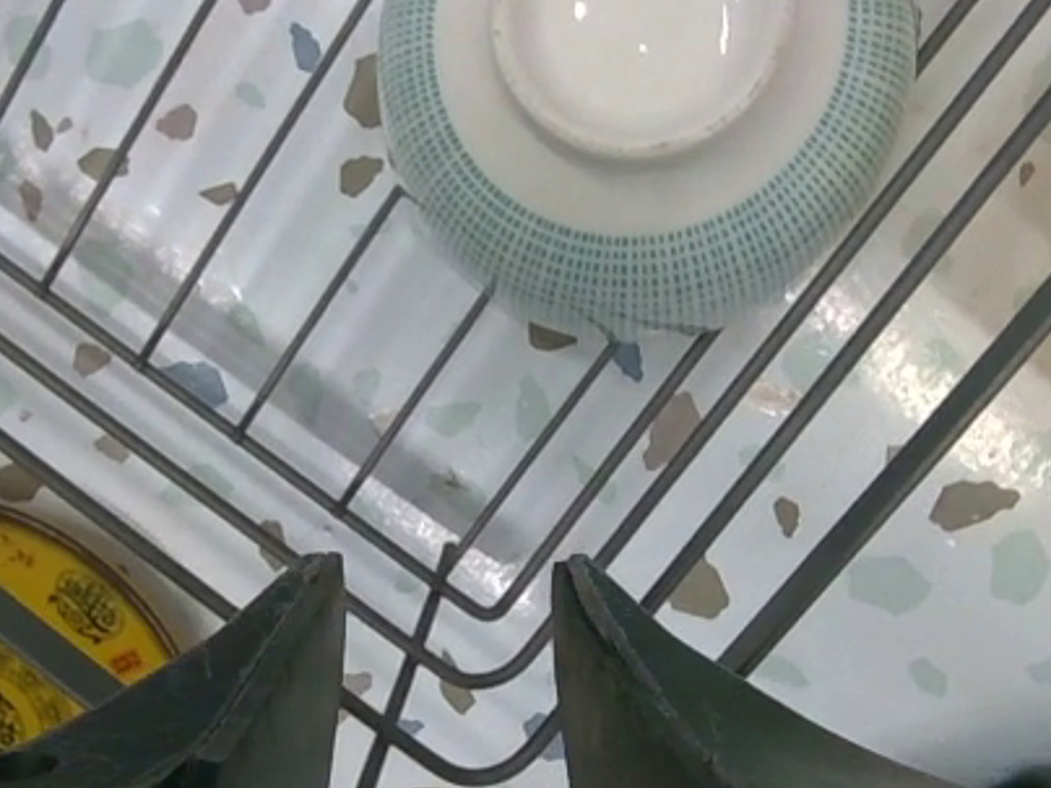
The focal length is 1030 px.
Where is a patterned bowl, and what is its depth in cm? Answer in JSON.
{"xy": [649, 22], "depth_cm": 16.5}
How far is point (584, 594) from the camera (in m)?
0.125
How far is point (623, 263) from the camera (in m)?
0.188
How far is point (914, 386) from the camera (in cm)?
24.6
